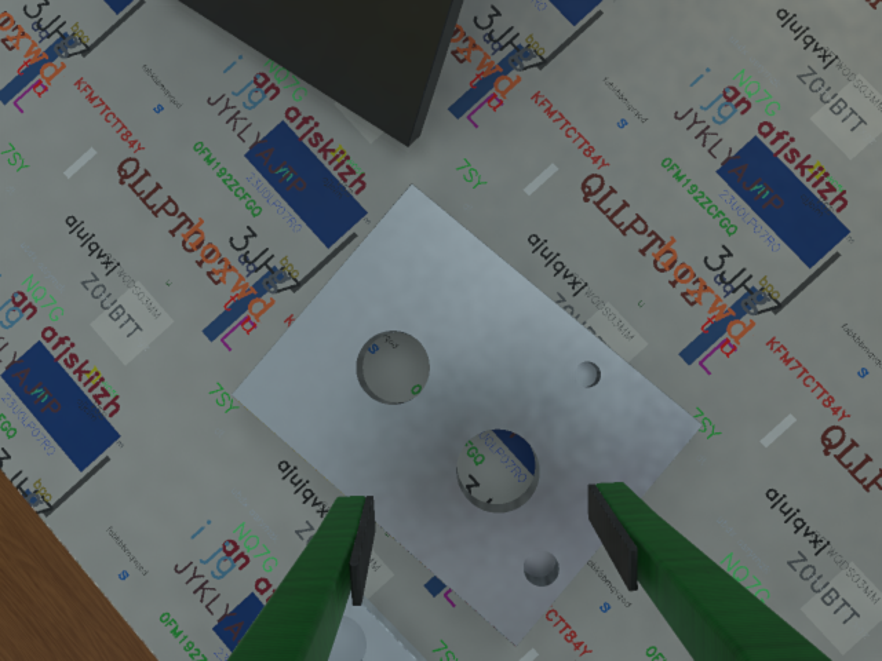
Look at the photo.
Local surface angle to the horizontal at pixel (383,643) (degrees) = 0
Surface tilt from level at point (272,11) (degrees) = 56
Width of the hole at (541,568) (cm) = 1.5
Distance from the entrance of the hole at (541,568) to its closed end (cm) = 1.2
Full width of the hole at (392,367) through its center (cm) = 3.2
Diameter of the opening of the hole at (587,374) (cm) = 1.1
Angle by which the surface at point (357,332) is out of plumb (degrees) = 90
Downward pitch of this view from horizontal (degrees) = 86
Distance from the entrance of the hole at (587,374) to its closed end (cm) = 0.9
